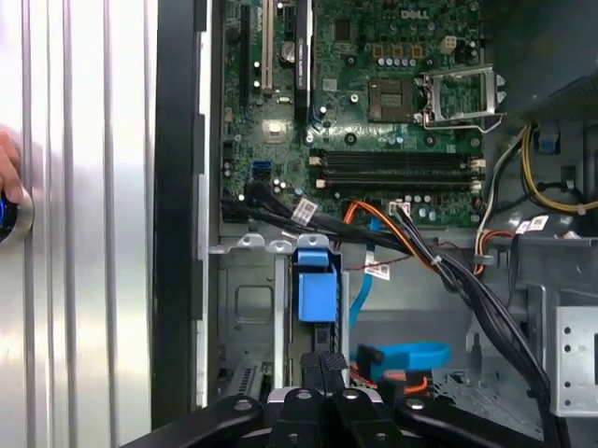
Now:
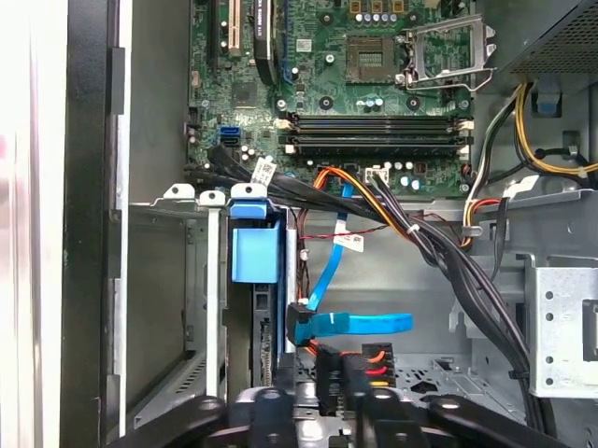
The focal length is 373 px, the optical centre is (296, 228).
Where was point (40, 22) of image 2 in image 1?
[76, 56]
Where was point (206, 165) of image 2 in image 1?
[241, 197]
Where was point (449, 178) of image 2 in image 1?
[462, 209]
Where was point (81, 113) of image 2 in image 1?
[169, 174]
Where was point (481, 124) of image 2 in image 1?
[490, 160]
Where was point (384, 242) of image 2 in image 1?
[405, 268]
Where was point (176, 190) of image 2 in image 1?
[247, 240]
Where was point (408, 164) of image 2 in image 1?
[426, 197]
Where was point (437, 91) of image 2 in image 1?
[451, 129]
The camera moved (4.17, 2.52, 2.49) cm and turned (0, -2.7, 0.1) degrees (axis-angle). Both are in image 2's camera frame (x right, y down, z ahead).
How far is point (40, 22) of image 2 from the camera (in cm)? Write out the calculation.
Same point in image 1: (76, 56)
Lens distortion: small
Without the rotation = (76, 56) rotated by (0, 2.7, -0.1) degrees = (99, 61)
Disparity in x = 99 - 40 = 59 px
Pixels from centre = 99 - 296 = -197 px
Depth = (focal length * move right - pixels from centre * move ahead) / disparity = (373 * 4.17 - (-197) * 2.49) / 59 = (1555.41 - (-490.53)) / 59 = 2045.94 / 59 = 34.7 cm
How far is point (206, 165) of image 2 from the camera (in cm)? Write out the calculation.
Same point in image 1: (241, 197)
Lens distortion: small
Without the rotation = (241, 197) rotated by (0, 2.7, -0.1) degrees = (259, 197)
Disparity in x = 259 - 206 = 53 px
Pixels from centre = 259 - 296 = -37 px
Depth = (focal length * move right - pixels from centre * move ahead) / disparity = (373 * 4.17 - (-37) * 2.49) / 53 = (1555.41 - (-92.13)) / 53 = 1647.54 / 53 = 31.1 cm
